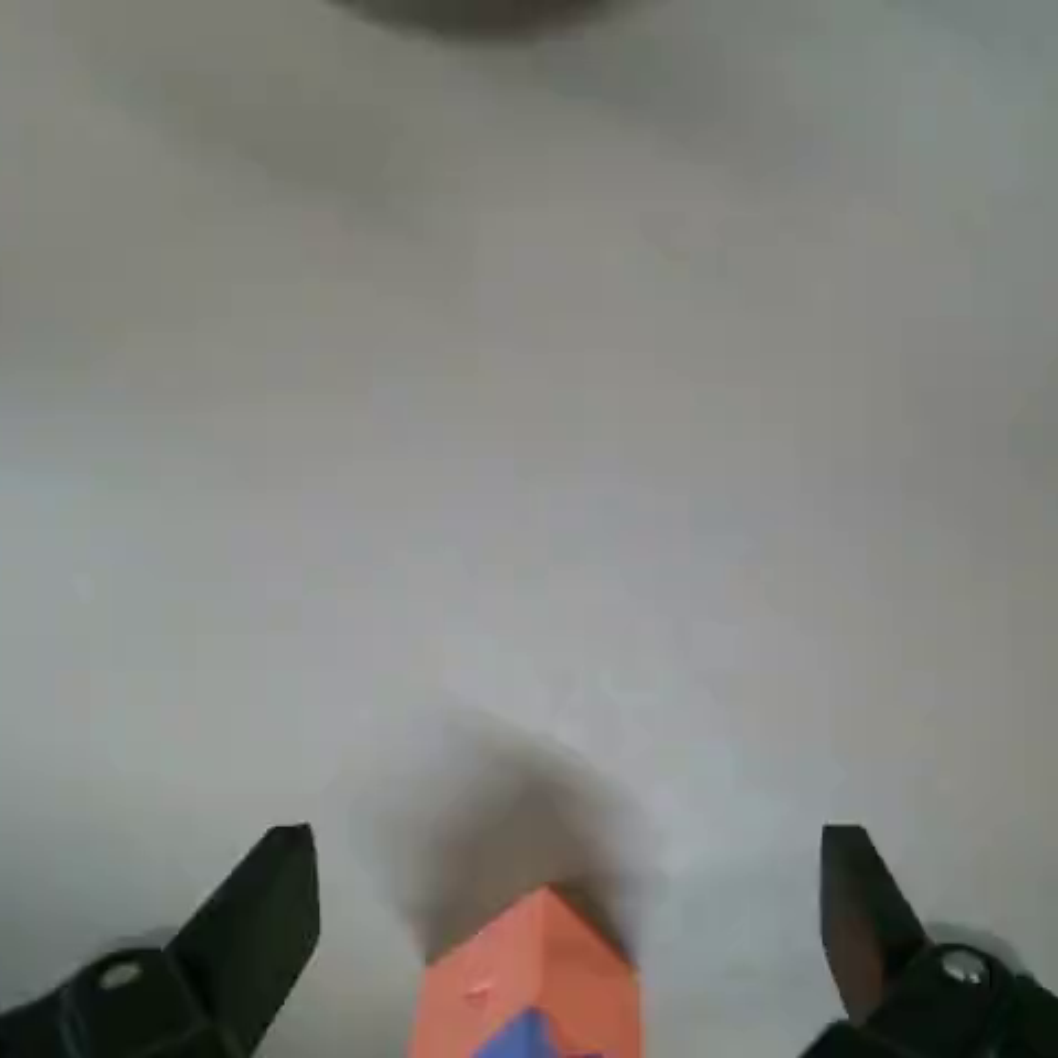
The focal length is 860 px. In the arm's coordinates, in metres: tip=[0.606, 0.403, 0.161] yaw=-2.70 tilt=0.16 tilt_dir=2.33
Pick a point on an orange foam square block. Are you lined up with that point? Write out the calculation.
Orange foam square block: pixel (538, 957)
Where the gripper would land: (577, 572)
Error right in the picture ≈ -0.016 m
Error up in the picture ≈ -0.128 m
Picture right, in the arm's axes = (cos(yaw), sin(yaw)) = (cos(-2.70), sin(-2.70)) = (-0.904, -0.427)
Picture up, in the arm's axes = (-sin(yaw), cos(yaw)) = (0.427, -0.904)
Move = error right × picture right + error up × picture up = -0.016 × (-0.904, -0.427) + (-0.128) × (0.427, -0.904) = (-0.040, 0.123) m
Goal = tip + move = (0.606, 0.403) + (-0.040, 0.123) = (0.566, 0.526) m
Length of the move = √((-0.040)² + 0.123²) = 0.129 m
Lined up (within 0.02 m)? 0.129 ≥ 0.02, so no
